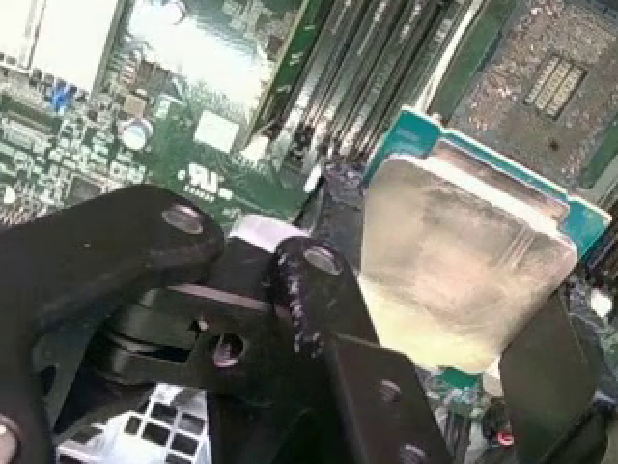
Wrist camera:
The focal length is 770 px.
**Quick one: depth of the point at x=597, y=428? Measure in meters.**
0.116 m

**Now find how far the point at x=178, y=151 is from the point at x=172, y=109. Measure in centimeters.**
1.6 cm

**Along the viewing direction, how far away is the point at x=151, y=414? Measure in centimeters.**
34.4 cm

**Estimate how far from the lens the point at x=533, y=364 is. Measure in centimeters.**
14.1 cm

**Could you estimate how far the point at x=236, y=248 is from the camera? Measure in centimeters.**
11.7 cm

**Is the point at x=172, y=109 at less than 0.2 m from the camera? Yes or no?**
no

